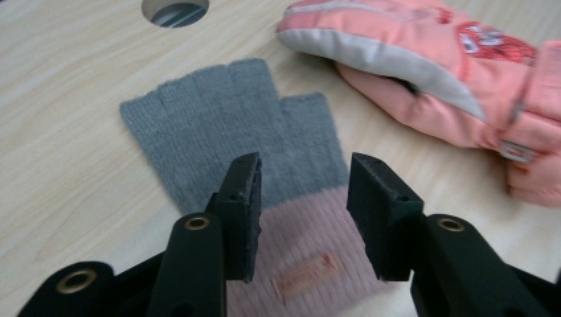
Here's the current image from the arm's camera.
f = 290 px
range to the spot at pixel <208, 49>: 7.9 in
distant one of the spot at pixel <109, 235>, the spot at pixel <232, 69>: the spot at pixel <232, 69>
depth of the spot at pixel <545, 246>: 6.2 in
point-to-point distance the spot at pixel <166, 29>–the spot at pixel <148, 48>: 0.8 in
